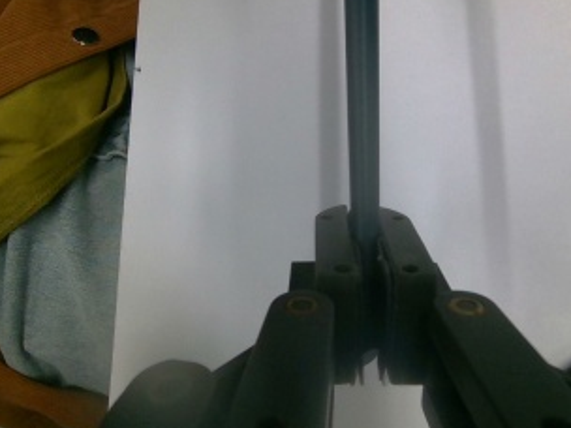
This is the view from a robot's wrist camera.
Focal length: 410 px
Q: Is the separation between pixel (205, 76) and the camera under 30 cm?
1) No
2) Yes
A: 2) Yes
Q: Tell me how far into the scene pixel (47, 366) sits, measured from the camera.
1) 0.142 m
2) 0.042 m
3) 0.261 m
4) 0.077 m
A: 3) 0.261 m
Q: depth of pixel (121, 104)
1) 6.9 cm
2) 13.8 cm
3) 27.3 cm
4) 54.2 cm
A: 3) 27.3 cm
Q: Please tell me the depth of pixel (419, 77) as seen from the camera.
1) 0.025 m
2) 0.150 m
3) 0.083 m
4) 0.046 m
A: 2) 0.150 m
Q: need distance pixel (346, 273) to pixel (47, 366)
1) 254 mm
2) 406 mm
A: 1) 254 mm
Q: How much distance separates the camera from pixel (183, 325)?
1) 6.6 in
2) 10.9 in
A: 1) 6.6 in
